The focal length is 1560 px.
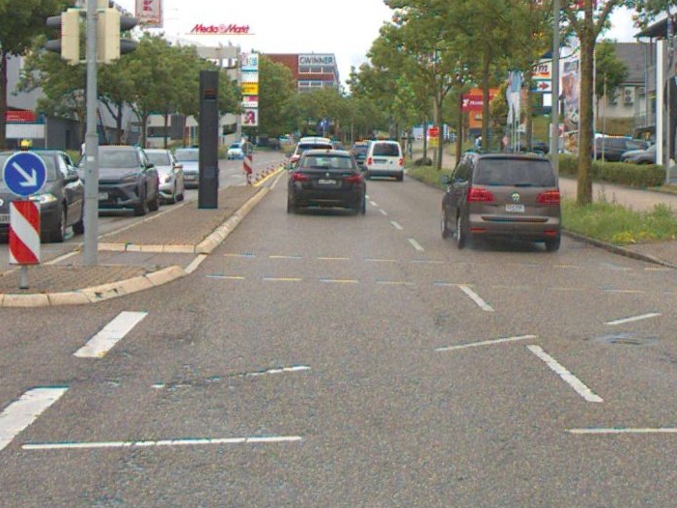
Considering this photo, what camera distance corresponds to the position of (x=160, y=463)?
25.8ft

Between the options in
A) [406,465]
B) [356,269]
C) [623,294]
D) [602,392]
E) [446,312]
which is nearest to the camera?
[406,465]

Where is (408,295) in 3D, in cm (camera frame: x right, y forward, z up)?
(78, 1752, -44)

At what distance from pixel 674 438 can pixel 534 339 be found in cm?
481

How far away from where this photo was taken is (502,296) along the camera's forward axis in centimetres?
1742

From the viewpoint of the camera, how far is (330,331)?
1347 cm

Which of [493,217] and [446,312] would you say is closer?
[446,312]

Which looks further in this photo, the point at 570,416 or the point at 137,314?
the point at 137,314

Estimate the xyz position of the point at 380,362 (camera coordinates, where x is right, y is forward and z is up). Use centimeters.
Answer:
(31, 1158, -76)

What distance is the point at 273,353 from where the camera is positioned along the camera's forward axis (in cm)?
1194

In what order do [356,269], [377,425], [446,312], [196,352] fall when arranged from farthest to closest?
[356,269], [446,312], [196,352], [377,425]

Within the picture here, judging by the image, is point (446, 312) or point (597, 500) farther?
point (446, 312)

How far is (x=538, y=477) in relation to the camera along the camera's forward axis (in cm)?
754

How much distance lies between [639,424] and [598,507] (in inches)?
92.2

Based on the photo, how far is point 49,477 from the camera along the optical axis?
736 cm

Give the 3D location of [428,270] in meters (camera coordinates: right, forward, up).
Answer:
(1.20, 20.80, -0.21)

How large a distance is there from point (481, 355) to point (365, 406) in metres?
2.70

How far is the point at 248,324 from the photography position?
45.8 ft

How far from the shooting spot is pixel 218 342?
41.6ft

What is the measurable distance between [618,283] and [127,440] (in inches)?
499

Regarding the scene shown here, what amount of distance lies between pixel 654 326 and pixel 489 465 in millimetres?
6893

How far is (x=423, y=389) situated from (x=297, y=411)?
1.22m

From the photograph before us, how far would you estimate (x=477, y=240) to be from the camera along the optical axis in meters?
27.6
